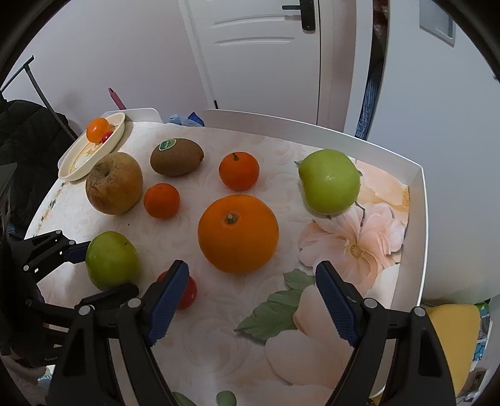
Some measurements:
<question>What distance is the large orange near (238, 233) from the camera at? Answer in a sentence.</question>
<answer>From the viewpoint of this photo, the large orange near (238, 233) is 11.6 centimeters away.</answer>
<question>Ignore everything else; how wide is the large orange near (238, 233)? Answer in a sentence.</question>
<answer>The breadth of the large orange near (238, 233) is about 5.5 centimeters.</answer>
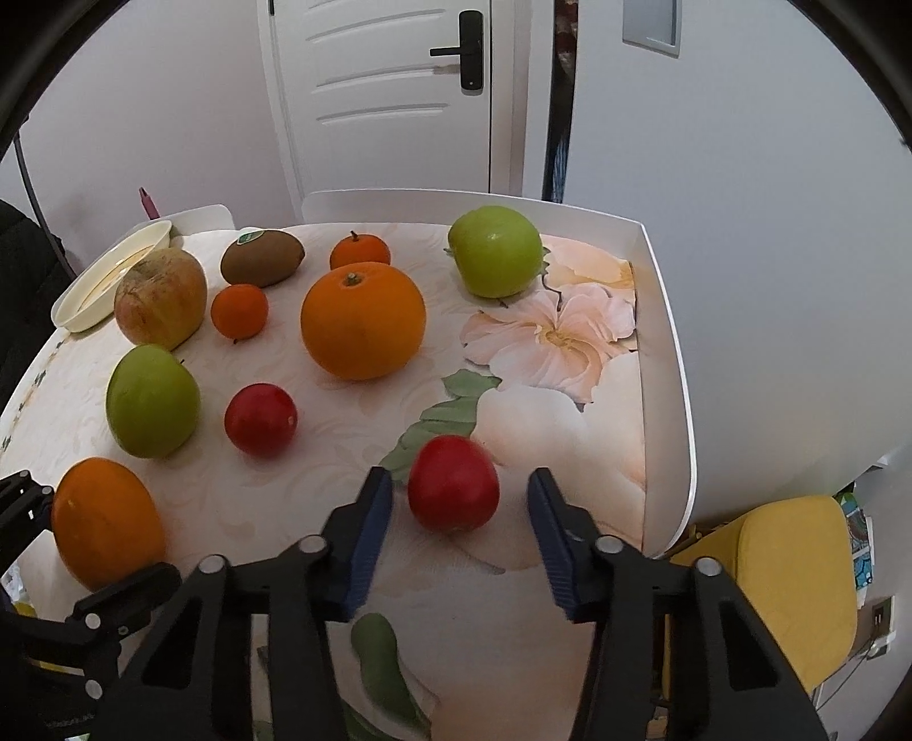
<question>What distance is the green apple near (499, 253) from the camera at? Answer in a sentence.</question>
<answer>From the viewpoint of this photo, the green apple near (499, 253) is 16.5 centimeters away.</answer>
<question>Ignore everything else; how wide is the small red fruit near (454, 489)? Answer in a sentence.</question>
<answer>The breadth of the small red fruit near (454, 489) is about 2.9 centimeters.</answer>
